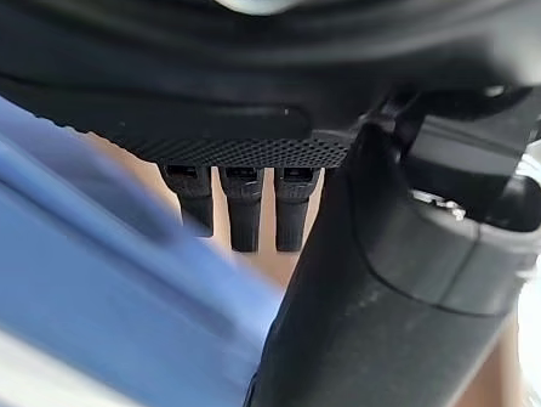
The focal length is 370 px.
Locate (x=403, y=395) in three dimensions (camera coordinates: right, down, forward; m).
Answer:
(0.023, 0.034, 0.062)

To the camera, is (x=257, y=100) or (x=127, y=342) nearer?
(x=257, y=100)

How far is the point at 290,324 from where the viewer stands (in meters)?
0.07

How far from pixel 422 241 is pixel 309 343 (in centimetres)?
2.7

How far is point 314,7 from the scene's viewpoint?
0.05 m

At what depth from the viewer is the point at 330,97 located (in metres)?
0.06

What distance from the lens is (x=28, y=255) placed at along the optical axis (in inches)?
4.69

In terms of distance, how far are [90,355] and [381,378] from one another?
0.341ft

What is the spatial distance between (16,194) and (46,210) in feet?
0.04

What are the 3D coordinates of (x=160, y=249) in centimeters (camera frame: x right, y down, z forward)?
(-3.4, 1.5, 11.5)

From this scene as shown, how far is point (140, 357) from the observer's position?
0.12 m

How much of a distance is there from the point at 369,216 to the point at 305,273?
1.9cm

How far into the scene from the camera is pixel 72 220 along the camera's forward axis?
0.374ft

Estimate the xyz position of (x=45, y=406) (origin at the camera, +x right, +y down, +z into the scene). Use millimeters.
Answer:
(-81, 73, 131)

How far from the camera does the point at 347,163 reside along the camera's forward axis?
66 mm

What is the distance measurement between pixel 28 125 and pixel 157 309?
7.1cm

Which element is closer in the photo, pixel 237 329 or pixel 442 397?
pixel 442 397

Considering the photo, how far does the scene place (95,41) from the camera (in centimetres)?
5.6

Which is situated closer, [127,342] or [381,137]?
[381,137]

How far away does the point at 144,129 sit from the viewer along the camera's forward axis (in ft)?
0.23

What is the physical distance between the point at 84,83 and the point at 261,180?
6.7 cm
